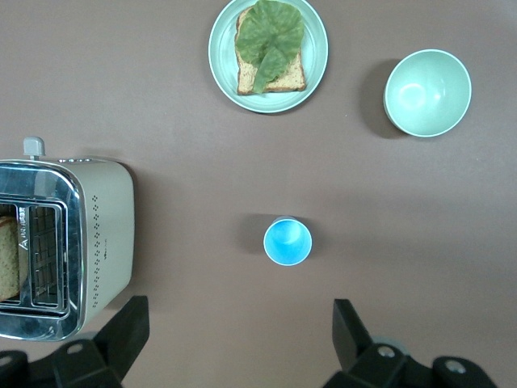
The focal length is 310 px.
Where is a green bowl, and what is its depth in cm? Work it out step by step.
Position in the image: (428, 92)
Opposite edges: (388, 79), (467, 106)
Size in the image = sqrt((467 - 388)**2 + (106 - 79)**2) = 83 px
Physical size ~ 13.3 cm
Depth = focal length * physical size / size in the image = 310 * 13.3 / 83 = 49.7 cm
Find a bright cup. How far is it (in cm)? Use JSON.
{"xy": [287, 240], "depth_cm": 58.2}
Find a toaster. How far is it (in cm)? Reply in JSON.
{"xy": [70, 205], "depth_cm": 40.4}
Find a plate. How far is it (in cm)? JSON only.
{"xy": [221, 44], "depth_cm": 53.2}
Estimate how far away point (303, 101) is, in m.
0.55
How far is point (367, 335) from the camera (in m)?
0.12
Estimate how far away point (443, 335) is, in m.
0.60
